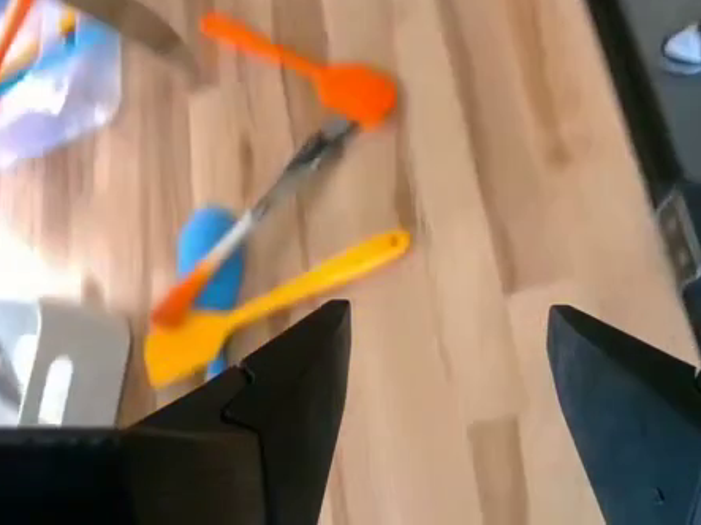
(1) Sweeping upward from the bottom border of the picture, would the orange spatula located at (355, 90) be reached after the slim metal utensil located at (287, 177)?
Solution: Yes.
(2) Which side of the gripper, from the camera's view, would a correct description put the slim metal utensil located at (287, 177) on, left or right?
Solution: Left.
